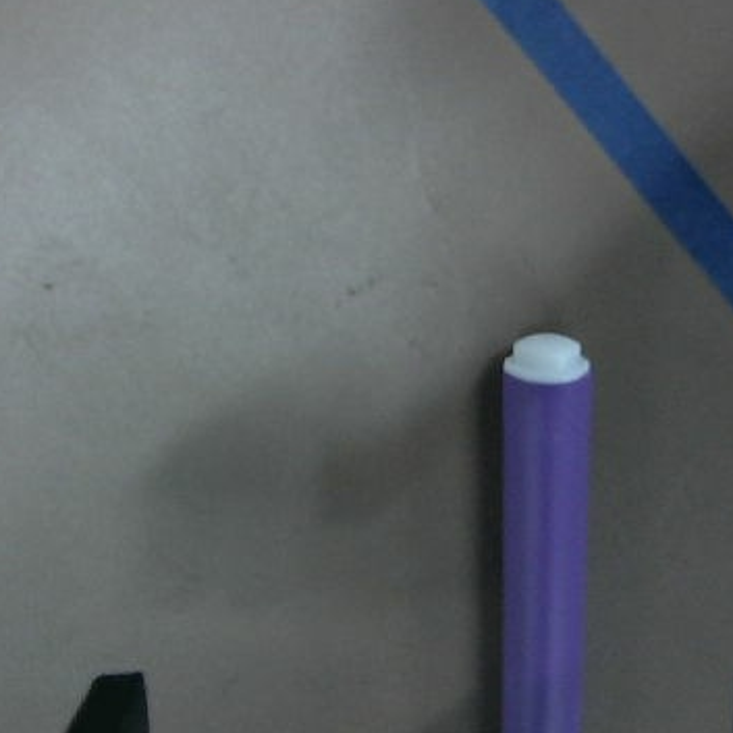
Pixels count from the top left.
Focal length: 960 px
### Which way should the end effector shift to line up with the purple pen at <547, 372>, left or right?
right

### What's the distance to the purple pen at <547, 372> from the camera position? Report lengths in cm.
roughly 17.4cm

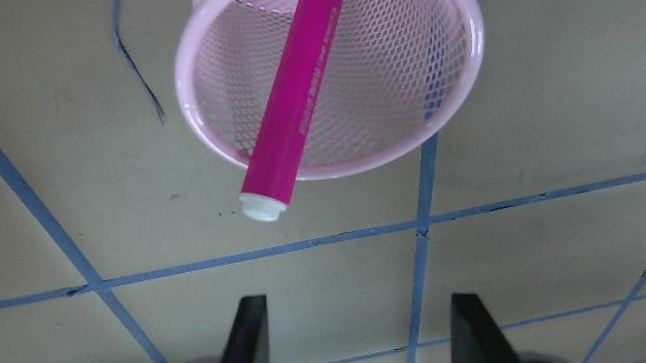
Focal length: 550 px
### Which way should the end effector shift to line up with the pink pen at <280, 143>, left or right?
left

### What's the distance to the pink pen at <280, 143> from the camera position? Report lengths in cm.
roughly 16.5cm

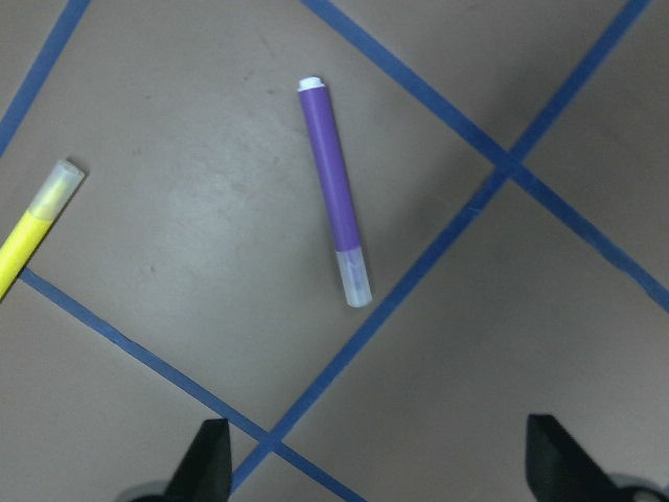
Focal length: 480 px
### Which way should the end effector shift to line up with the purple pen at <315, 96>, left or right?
left

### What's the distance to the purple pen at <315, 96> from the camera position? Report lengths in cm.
roughly 25.7cm

